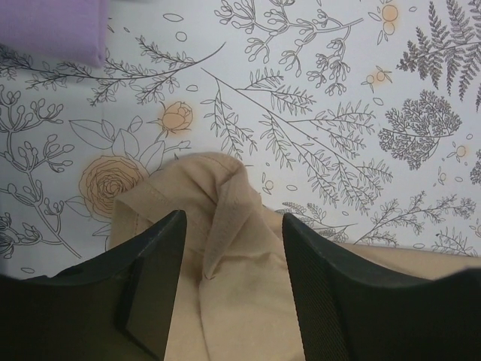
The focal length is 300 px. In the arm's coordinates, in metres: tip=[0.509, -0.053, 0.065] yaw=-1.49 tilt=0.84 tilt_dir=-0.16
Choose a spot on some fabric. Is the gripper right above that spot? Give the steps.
Fabric: at (62, 29)
Going straight down, the gripper lands at: (221, 210)
Offset right in the picture ≈ -0.068 m
Offset up in the picture ≈ 0.074 m
Picture right, in the arm's axes = (cos(yaw), sin(yaw)) = (cos(-1.49), sin(-1.49)) = (0.081, -0.997)
Picture up, in the arm's axes = (-sin(yaw), cos(yaw)) = (0.997, 0.081)
Move = offset right × picture right + offset up × picture up = -0.068 × (0.081, -0.997) + 0.074 × (0.997, 0.081) = (0.068, 0.074) m
Target = tip + move = (0.509, -0.053) + (0.068, 0.074) = (0.577, 0.021) m
Length of the move = √(0.068² + 0.074²) = 0.100 m
Lined up (within 0.02 m)? 0.100 ≥ 0.02, so no
